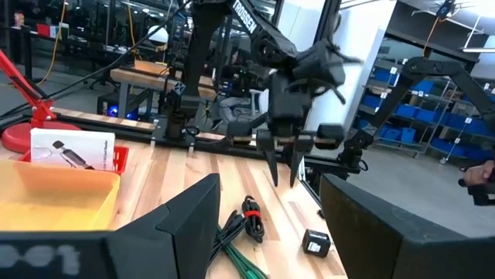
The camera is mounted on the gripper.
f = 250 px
Q: To center the gripper on the white carded package at column 80, row 149, go left or right? Tell me briefly.
A: left
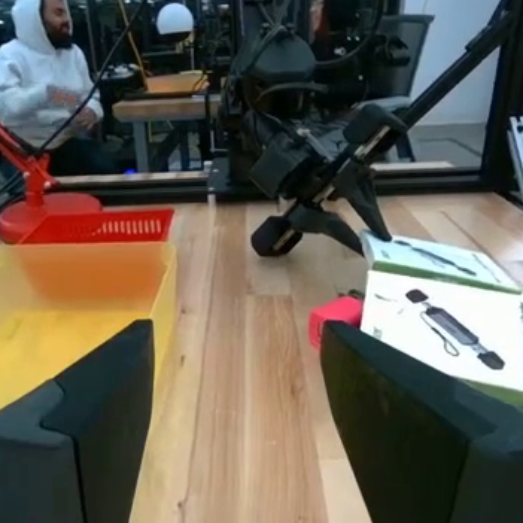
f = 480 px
Q: To center the gripper on the package at column 471, row 330, go left or right? Tell me briefly.
A: right
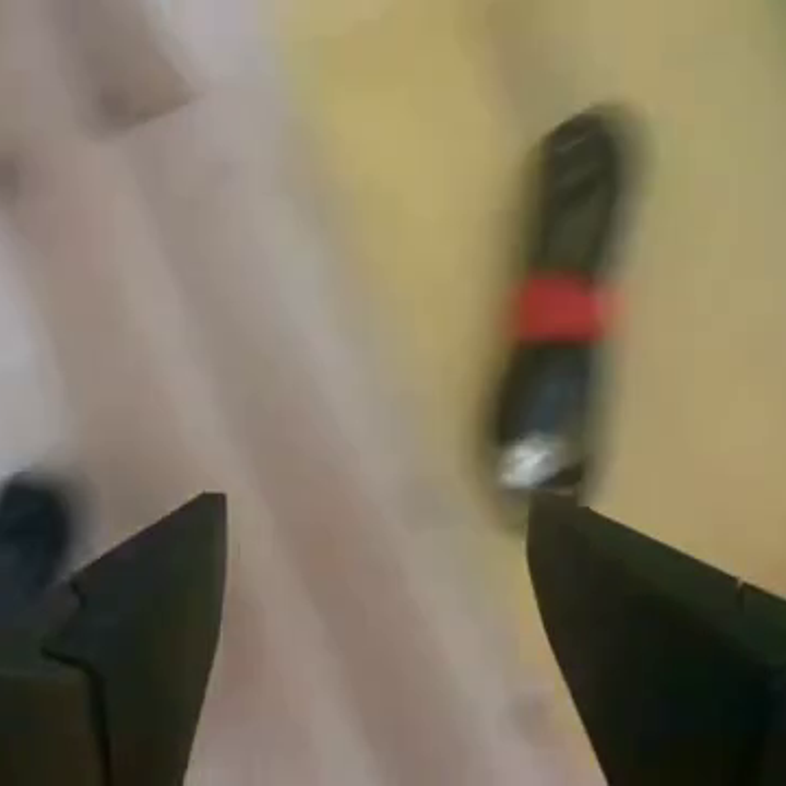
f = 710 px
Q: To center the gripper on the red strap at column 564, row 308, go left or right? Tell me briefly.
A: right
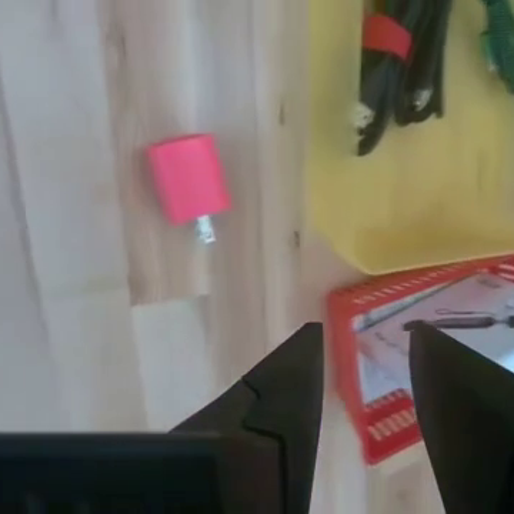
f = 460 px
Q: To center the gripper on the pink charger at column 184, row 157, go left or right? Tell me briefly.
A: left
